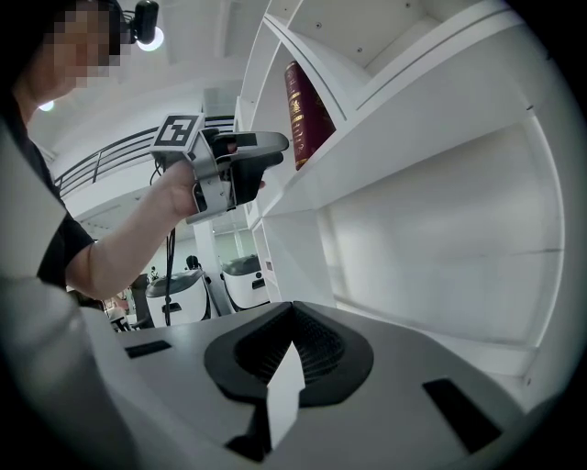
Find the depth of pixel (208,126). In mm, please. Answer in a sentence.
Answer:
The distance between the lens and pixel (208,126) is 2040 millimetres.
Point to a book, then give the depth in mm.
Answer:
(305,110), 192 millimetres
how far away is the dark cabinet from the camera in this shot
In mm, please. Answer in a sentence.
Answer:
I can't answer that: there isn't a dark cabinet in the photo.
